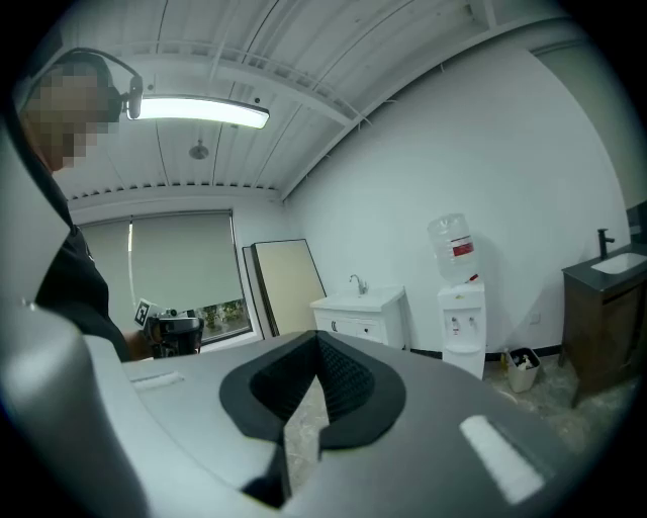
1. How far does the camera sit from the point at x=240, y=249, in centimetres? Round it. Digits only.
242
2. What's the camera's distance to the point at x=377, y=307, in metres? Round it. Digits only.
1.15
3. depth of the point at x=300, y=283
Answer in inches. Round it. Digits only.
91
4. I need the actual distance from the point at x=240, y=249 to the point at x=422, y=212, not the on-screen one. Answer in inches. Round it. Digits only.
102
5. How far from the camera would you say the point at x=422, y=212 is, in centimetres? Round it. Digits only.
122
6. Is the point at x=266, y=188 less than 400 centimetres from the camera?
yes
